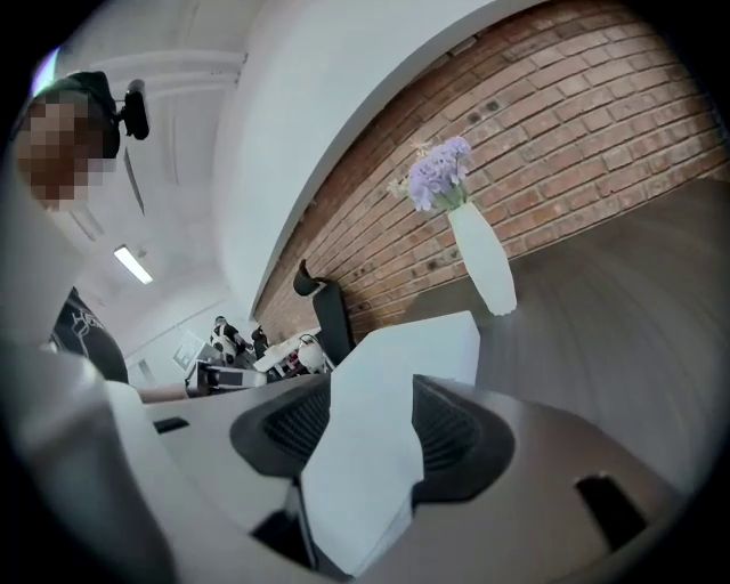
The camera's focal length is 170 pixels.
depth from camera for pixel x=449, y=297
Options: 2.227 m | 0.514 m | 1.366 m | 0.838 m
0.514 m

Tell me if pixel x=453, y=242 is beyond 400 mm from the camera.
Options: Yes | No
Yes

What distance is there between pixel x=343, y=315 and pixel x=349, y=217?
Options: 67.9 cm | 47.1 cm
47.1 cm

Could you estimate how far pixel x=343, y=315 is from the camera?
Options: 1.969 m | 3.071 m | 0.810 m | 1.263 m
0.810 m

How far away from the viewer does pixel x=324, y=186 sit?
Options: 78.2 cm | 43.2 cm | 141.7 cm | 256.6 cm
78.2 cm

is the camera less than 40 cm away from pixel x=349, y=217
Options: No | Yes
No

